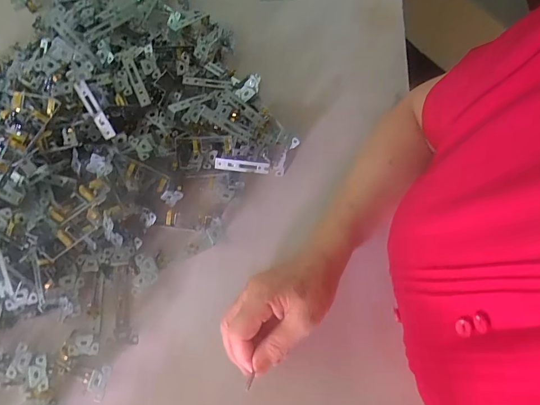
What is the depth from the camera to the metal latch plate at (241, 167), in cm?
45.4
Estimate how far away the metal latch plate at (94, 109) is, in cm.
41.4
